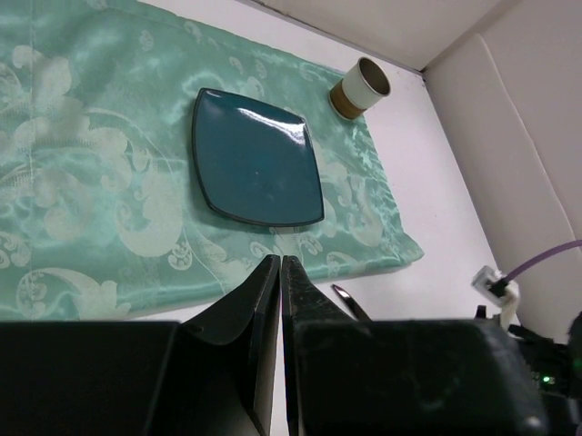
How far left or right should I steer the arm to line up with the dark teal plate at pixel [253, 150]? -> 1.8 in to the left
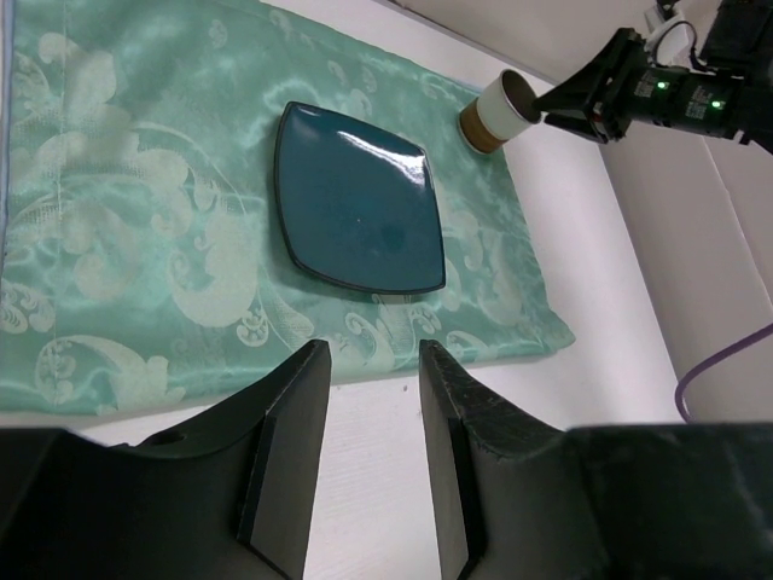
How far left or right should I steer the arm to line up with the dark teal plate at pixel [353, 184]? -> 1.1 in to the left
